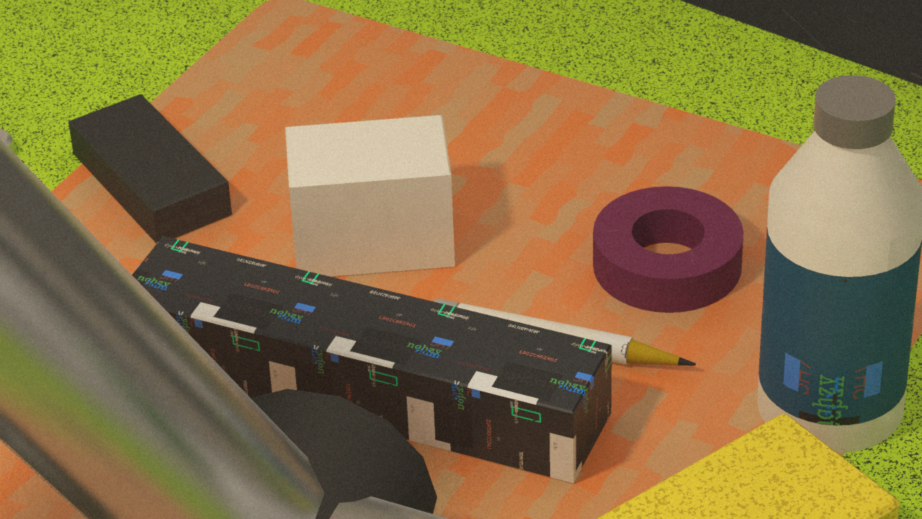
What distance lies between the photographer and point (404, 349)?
1.019 m

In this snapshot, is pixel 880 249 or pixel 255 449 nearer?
pixel 255 449

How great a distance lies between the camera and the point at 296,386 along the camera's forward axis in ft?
3.411

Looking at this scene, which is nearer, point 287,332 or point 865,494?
point 865,494

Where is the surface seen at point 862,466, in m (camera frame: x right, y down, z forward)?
(0.162, 0.083, 1.014)

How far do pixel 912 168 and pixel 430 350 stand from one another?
280 mm

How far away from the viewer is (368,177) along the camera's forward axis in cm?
108.8

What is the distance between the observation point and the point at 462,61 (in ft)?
4.095

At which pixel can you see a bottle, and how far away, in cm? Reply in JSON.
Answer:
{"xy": [841, 272], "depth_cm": 96.2}

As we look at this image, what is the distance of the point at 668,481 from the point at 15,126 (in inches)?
16.39

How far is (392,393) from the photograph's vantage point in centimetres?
102.0

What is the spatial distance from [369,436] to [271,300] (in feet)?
0.482

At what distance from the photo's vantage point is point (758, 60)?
4.074ft

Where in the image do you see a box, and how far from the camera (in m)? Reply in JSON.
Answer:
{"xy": [371, 196], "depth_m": 1.092}

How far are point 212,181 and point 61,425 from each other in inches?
13.75

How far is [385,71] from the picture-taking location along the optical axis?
1.243 metres

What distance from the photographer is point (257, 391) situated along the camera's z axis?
3.449ft

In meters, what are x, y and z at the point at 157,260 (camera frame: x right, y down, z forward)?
(-0.129, 0.000, 1.069)
